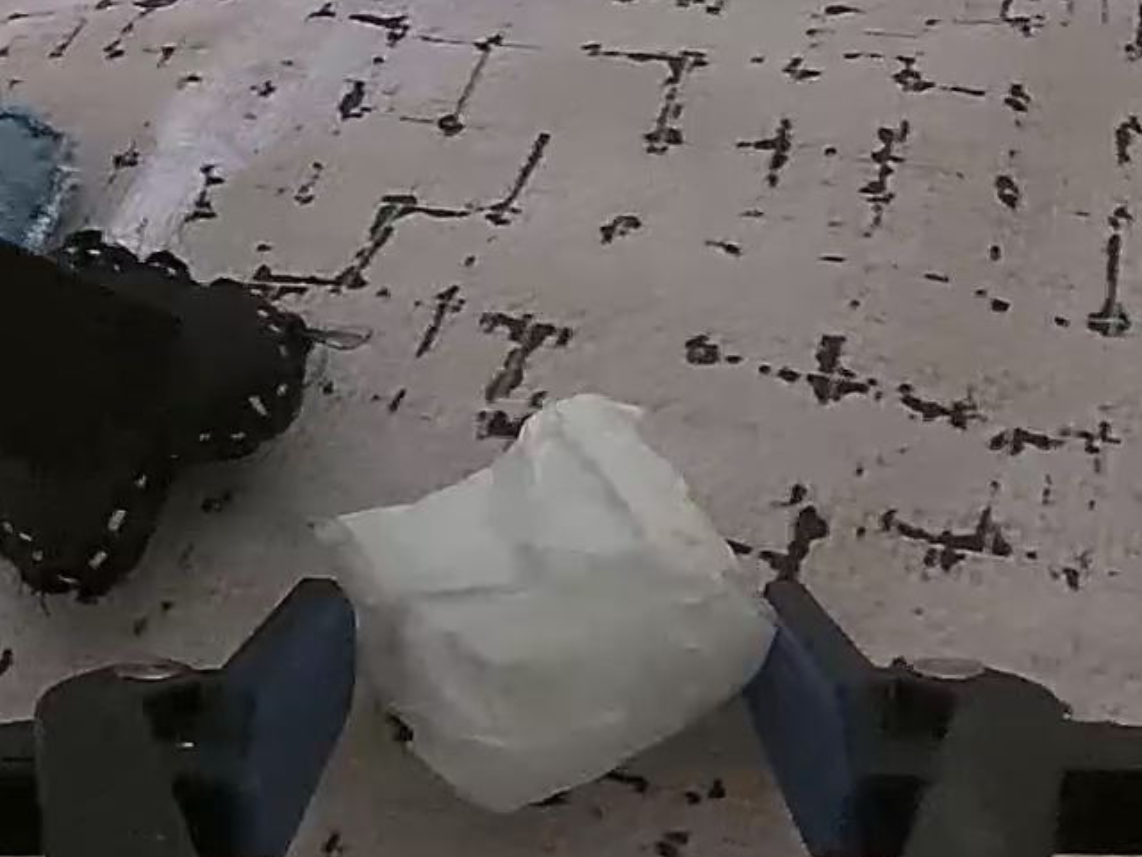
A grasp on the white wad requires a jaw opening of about 3.8 centimeters.
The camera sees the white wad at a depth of 12.6 centimeters.
